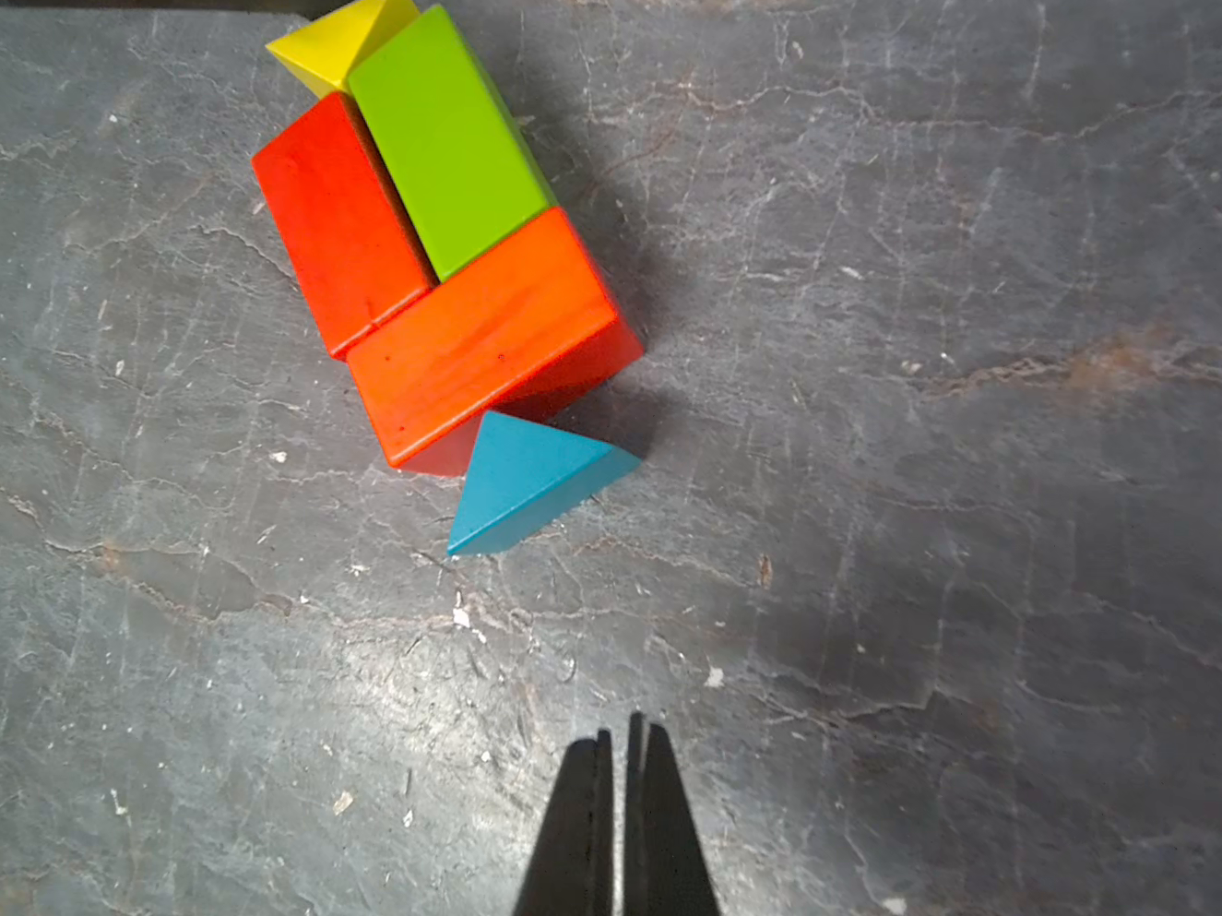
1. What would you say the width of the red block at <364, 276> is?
0.031 m
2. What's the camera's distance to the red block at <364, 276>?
0.146 m
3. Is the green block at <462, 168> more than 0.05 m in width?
Nope
